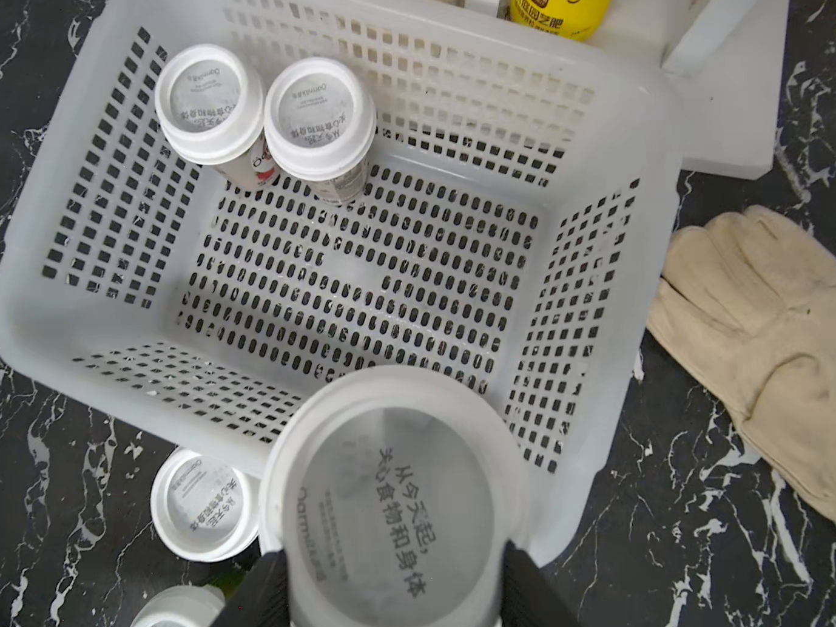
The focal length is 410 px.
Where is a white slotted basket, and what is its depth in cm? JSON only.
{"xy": [188, 299], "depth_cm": 33.5}
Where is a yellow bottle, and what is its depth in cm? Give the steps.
Pixel: (560, 1)
Endpoints: (511, 5), (608, 5)
Span in the image = 608 - 511 = 97 px
Real span ≈ 6.6 cm
Distance from the camera = focal length * real span / span in the image = 410 * 6.6 / 97 = 27.9 cm
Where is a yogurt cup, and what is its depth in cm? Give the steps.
Pixel: (209, 89)
Endpoints: (162, 128), (263, 111)
Span in the image = sqrt((263 - 162)^2 + (128 - 111)^2) = 102 px
Real span ≈ 6.3 cm
Distance from the camera = focal length * real span / span in the image = 410 * 6.3 / 102 = 25.3 cm
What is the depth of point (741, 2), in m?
0.25
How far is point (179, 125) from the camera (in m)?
0.26
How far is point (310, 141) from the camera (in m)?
0.26
